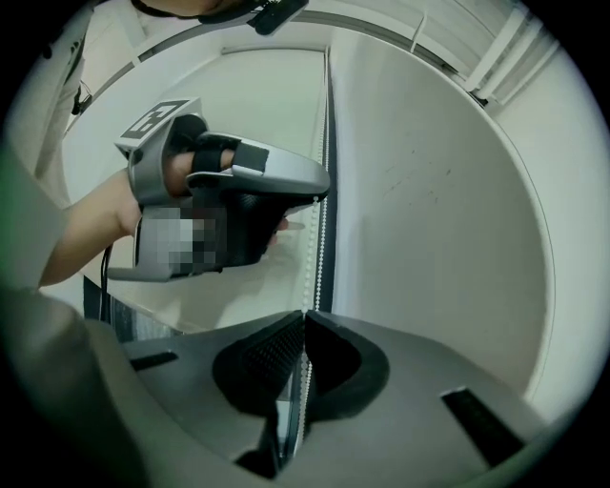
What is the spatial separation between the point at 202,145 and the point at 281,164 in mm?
66

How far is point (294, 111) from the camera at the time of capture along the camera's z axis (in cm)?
27.7

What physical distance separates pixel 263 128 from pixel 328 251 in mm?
287

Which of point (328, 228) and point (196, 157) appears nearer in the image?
point (196, 157)

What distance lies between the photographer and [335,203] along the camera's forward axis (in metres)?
0.26

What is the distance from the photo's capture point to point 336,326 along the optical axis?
6.4 cm

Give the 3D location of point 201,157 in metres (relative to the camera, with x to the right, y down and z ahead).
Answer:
(-0.081, -0.066, 0.089)

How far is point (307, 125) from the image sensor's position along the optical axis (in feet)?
0.89

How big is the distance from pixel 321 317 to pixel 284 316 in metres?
0.02

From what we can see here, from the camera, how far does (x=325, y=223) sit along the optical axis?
0.802 ft

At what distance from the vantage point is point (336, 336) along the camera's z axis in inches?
2.26

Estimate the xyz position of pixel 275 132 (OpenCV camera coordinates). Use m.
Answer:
(-0.061, -0.227, 0.254)

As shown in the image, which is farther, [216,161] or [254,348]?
[216,161]

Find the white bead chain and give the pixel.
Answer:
(321,251)

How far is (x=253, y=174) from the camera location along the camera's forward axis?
96mm

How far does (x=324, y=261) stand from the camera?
0.754 feet

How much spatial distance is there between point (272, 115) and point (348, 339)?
1.335ft
